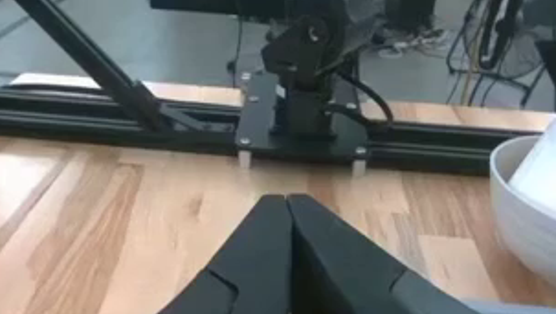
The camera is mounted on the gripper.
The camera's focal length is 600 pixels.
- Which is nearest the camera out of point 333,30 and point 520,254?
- Point 520,254
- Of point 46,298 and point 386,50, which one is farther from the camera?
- Point 386,50
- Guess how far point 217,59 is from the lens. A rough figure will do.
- 303 cm
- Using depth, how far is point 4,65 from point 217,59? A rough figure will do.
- 104 cm
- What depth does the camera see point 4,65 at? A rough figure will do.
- 271 cm
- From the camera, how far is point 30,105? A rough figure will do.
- 60 cm
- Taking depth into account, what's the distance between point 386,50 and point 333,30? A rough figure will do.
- 292 cm
